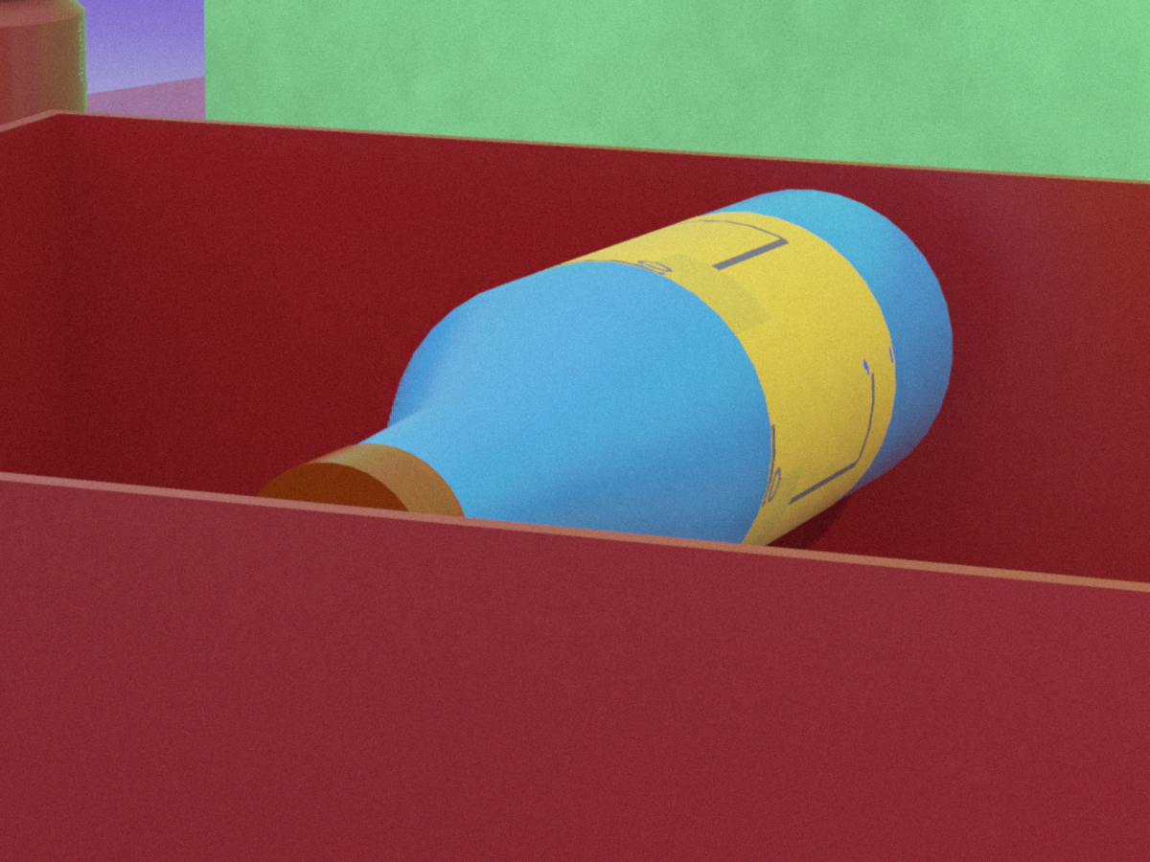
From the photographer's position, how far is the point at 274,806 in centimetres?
57.5

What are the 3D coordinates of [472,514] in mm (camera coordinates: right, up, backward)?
(-15, -12, -626)

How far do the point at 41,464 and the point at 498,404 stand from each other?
0.26m

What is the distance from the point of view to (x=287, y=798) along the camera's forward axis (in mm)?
574

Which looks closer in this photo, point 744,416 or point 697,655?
point 697,655

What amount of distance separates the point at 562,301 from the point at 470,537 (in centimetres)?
13.5

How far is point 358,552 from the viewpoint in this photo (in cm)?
56.2

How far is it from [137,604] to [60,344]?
1.105 ft

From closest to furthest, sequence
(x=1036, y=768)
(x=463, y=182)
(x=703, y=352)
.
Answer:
(x=1036, y=768)
(x=703, y=352)
(x=463, y=182)

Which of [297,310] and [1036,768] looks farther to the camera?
[297,310]

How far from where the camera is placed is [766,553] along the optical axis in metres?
0.54

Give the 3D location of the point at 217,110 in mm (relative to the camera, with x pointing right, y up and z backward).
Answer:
(-129, 116, -1526)

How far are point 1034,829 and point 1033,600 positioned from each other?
0.099 ft

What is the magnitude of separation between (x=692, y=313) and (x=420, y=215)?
18.1 cm

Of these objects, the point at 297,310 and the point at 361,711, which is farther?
the point at 297,310

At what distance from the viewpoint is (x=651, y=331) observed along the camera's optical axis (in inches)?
26.98

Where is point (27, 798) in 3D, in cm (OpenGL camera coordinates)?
(-7.6, -5.1, -58.8)

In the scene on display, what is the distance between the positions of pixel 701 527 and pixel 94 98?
6083mm

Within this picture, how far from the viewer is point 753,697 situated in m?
0.55

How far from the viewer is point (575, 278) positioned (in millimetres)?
695

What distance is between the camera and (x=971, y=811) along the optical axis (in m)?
0.54

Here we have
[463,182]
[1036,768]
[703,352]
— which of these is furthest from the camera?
[463,182]

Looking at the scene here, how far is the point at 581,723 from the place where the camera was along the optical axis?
556mm
